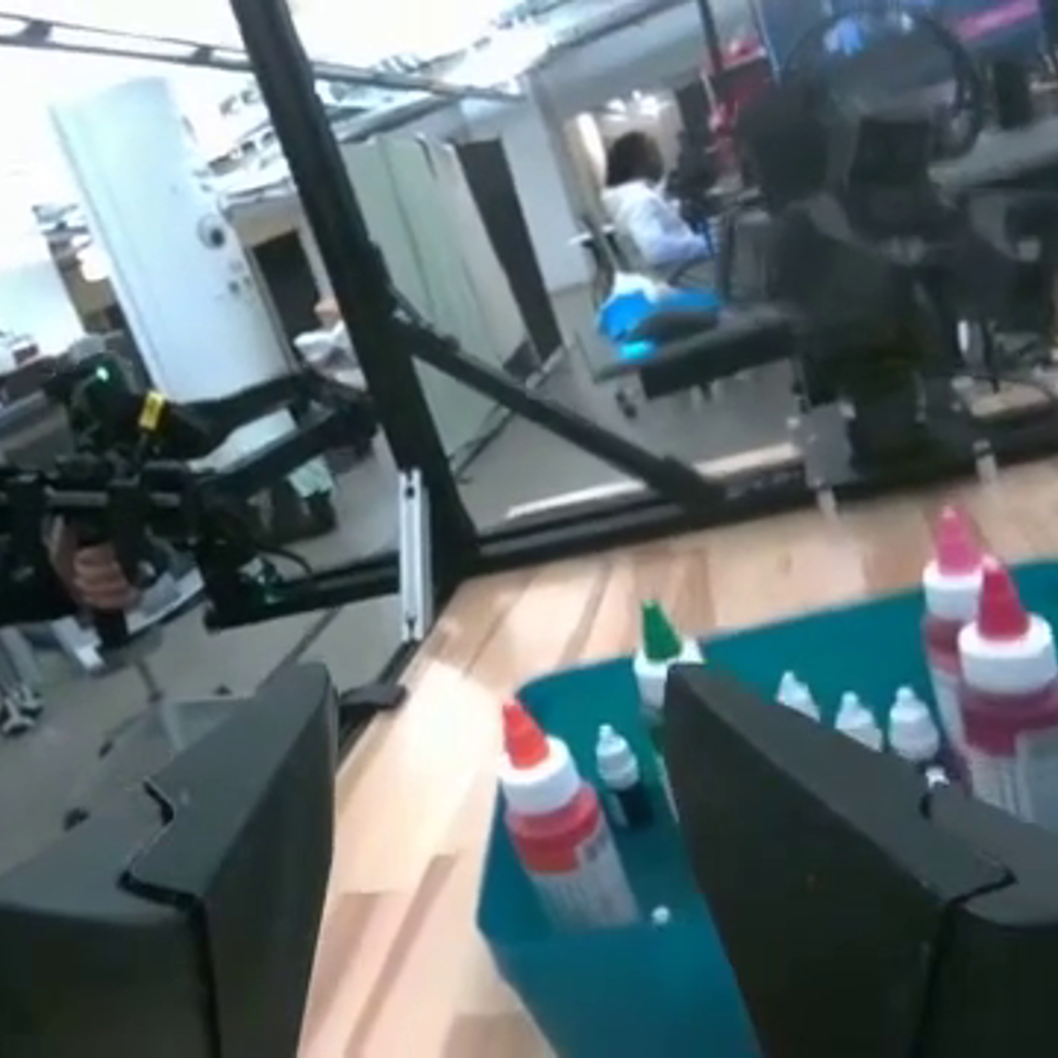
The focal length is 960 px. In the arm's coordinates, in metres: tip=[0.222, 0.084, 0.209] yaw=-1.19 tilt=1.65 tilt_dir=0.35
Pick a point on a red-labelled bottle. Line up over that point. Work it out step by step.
Red-labelled bottle: pixel (1027, 777)
Where the gripper would land: below the picture
Error right in the picture ≈ 0.151 m
Error up in the picture ≈ 0.179 m
Picture right, in the arm's axes = (cos(yaw), sin(yaw)) = (cos(-1.19), sin(-1.19)) = (0.372, -0.928)
Picture up, in the arm's axes = (-sin(yaw), cos(yaw)) = (0.928, 0.372)
Move = error right × picture right + error up × picture up = 0.151 × (0.372, -0.928) + 0.179 × (0.928, 0.372) = (0.222, -0.074) m
New position = tip + move = (0.222, 0.084) + (0.222, -0.074) = (0.444, 0.010) m
Length of the move = √(0.222² + (-0.074)²) = 0.234 m
Lined up before moving (within 0.02 m)? 0.234 ≥ 0.02, so no
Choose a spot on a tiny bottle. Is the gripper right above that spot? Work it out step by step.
Tiny bottle: pixel (621, 777)
Where the gripper would land: below the picture
Error right in the picture ≈ 0.030 m
Error up in the picture ≈ 0.284 m
Picture right, in the arm's axes = (cos(yaw), sin(yaw)) = (cos(-1.19), sin(-1.19)) = (0.372, -0.928)
Picture up, in the arm's axes = (-sin(yaw), cos(yaw)) = (0.928, 0.372)
Move = error right × picture right + error up × picture up = 0.030 × (0.372, -0.928) + 0.284 × (0.928, 0.372) = (0.275, 0.078) m
New position = tip + move = (0.222, 0.084) + (0.275, 0.078) = (0.497, 0.162) m
Length of the move = √(0.275² + 0.078²) = 0.286 m
Lined up (within 0.02 m)? 0.286 ≥ 0.02, so no
